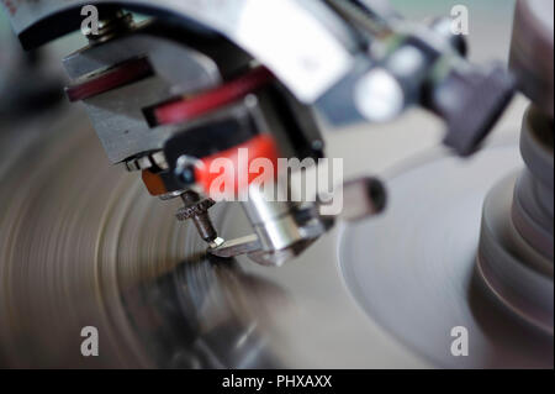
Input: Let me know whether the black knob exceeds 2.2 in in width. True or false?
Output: False
